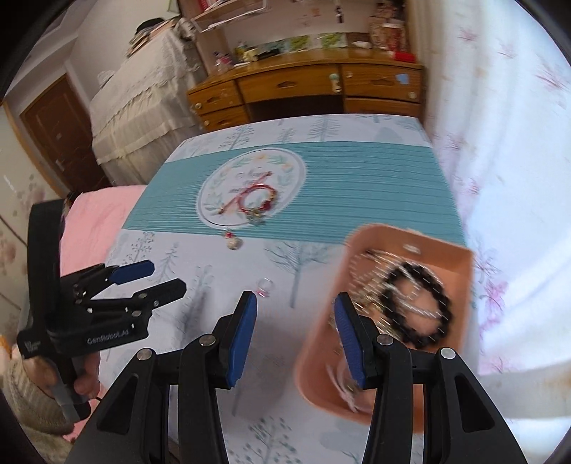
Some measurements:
Q1. Find the depth of the point at <441, 200>. Use centimeters. Leave out the unit.
A1. 26.2

Q2. Tell me whether the point at <350, 243> is closer to the camera than the point at <216, 278>. True or false?
A2. true

Q3. Report the depth value at the point at <458, 236>. Use centimeters. Leave out the unit.
A3. 22.7

